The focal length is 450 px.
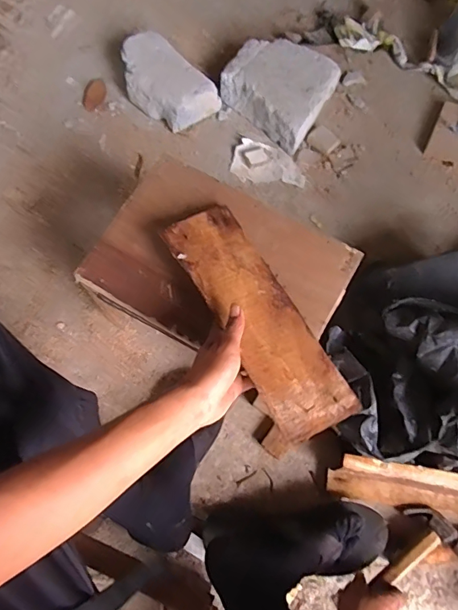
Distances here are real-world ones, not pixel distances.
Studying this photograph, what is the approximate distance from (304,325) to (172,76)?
24.29 inches

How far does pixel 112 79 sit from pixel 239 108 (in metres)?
0.28

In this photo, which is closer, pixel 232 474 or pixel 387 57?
pixel 232 474

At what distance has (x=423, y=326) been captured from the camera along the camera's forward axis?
0.64 metres

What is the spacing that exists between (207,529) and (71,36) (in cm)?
105.4

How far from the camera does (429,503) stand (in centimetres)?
69.0

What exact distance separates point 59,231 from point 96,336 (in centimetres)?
22.5

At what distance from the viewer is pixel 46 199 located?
0.88m

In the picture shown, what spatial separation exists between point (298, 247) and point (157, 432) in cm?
32.8

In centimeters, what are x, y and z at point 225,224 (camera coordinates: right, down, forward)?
(-0.5, -10.6, 60.2)

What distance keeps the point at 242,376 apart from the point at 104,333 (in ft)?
1.15

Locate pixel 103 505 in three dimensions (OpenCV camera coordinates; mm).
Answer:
(-113, 181, 388)

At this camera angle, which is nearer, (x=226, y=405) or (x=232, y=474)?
(x=226, y=405)

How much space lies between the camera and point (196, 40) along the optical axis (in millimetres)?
1003

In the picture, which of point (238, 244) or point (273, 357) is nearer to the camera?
point (273, 357)

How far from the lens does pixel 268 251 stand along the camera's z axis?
614 millimetres

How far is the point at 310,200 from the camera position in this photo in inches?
34.78

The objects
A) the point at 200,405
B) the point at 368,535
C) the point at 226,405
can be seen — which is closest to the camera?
the point at 200,405

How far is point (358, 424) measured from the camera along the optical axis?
0.58m

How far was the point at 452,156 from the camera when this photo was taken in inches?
36.14

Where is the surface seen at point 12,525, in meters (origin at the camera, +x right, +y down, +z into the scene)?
(-0.169, 0.173, 0.333)

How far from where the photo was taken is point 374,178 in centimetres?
89.8

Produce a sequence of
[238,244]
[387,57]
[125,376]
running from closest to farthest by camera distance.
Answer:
[238,244]
[125,376]
[387,57]
